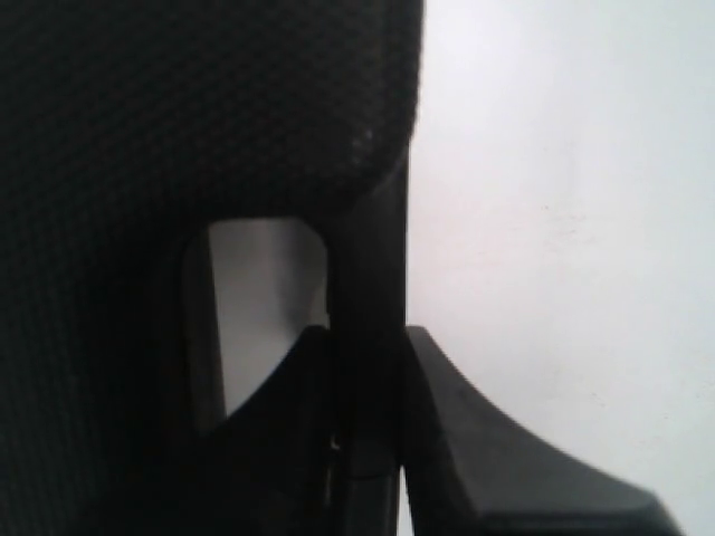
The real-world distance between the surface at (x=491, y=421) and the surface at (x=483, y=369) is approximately 8 centimeters.
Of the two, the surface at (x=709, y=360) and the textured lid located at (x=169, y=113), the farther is the surface at (x=709, y=360).
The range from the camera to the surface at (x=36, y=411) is 8 centimeters.
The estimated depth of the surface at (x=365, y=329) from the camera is 10 centimeters.
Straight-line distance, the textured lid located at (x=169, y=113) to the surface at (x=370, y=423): 6 centimeters.
